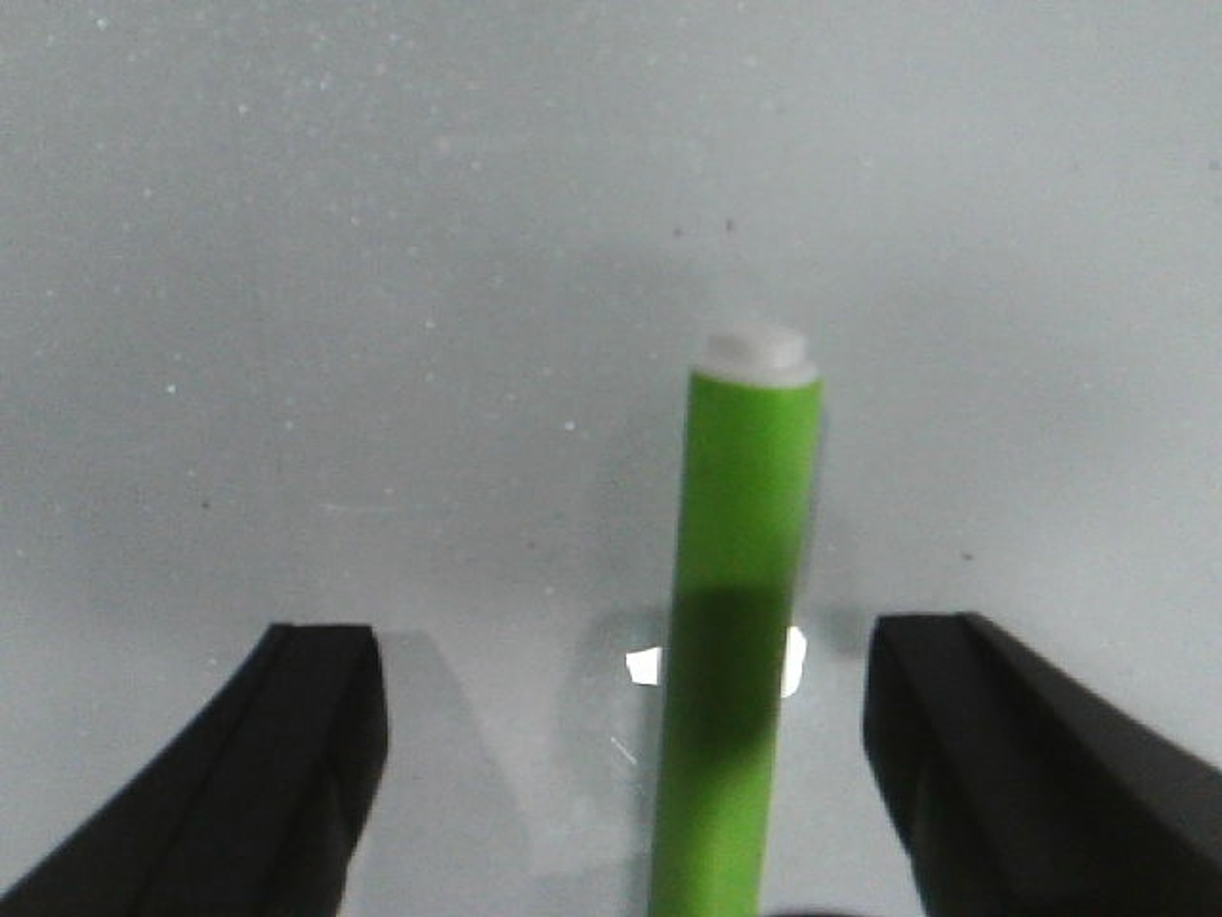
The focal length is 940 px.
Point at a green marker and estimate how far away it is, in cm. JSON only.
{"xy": [757, 390], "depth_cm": 10.7}
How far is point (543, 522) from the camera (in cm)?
12.5
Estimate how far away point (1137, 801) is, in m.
0.074
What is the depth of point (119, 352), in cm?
11.9
